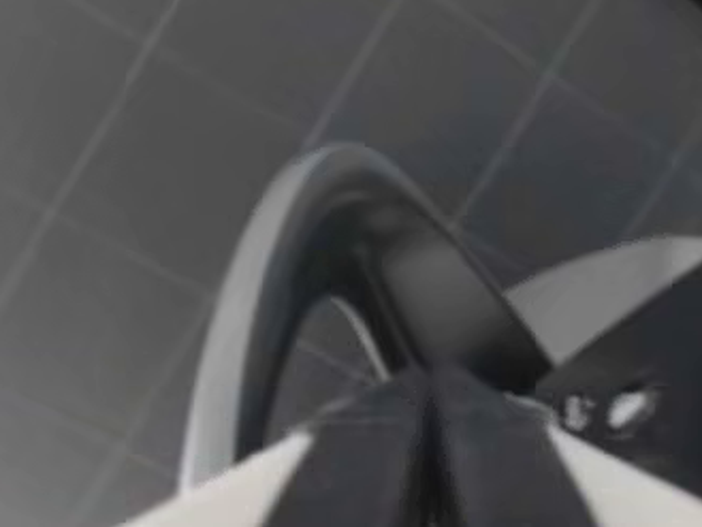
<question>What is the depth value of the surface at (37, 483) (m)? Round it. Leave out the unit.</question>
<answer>0.37</answer>
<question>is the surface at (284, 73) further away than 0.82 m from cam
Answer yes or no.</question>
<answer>No.</answer>
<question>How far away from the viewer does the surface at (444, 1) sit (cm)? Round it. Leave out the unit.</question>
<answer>36</answer>
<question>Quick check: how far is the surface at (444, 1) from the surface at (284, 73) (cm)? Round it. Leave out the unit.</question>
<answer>5</answer>
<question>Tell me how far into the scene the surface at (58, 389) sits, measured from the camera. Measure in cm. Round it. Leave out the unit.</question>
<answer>36</answer>
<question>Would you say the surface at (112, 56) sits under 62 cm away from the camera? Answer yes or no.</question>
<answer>Yes.</answer>
